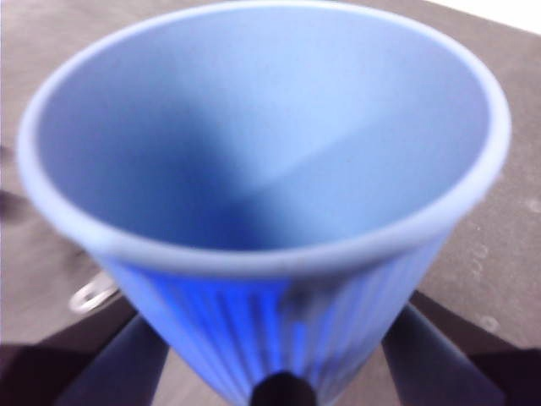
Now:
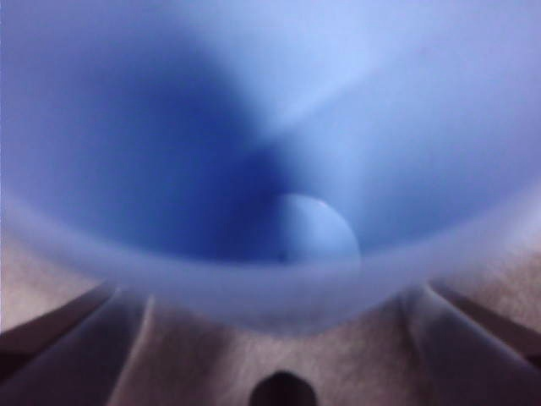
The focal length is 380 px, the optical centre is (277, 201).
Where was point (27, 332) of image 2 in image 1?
on the gripper
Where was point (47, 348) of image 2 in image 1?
on the gripper
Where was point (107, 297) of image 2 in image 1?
on the gripper
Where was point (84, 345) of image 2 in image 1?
on the gripper
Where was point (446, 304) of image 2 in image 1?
on the gripper
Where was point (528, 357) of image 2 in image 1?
on the gripper
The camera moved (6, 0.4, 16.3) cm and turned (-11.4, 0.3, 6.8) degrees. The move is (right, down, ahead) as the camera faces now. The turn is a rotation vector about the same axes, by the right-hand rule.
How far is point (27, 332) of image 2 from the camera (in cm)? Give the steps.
In image 1: it moves with the camera, so can't triangulate
Depth by eye: about 8.4 cm
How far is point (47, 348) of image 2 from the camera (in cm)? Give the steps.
In image 1: it moves with the camera, so can't triangulate
Depth by eye: about 7.8 cm
